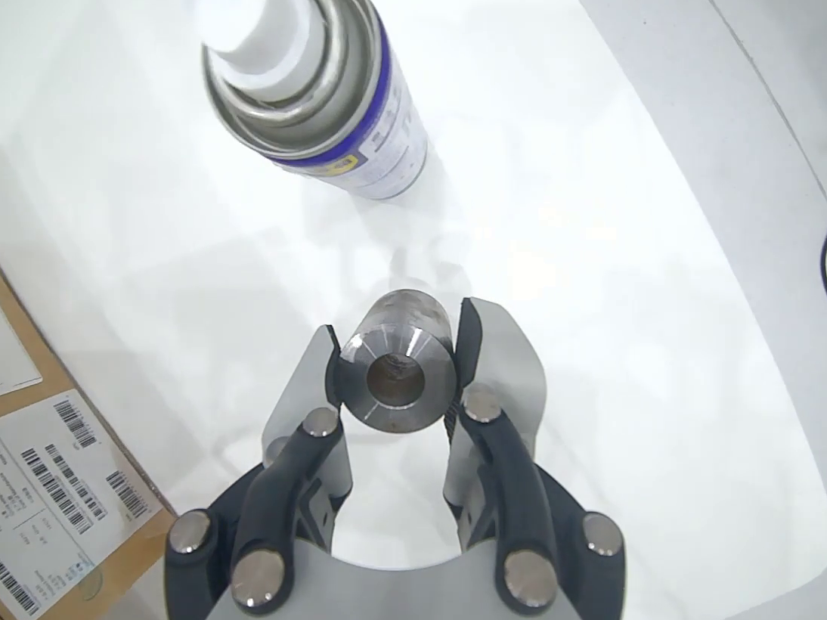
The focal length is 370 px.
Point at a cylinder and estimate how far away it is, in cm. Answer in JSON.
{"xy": [397, 371], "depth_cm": 11.3}
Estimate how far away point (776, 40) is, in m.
0.608
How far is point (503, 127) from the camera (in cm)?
16.5
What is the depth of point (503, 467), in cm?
7.3
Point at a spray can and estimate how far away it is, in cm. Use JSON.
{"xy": [303, 78], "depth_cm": 7.5}
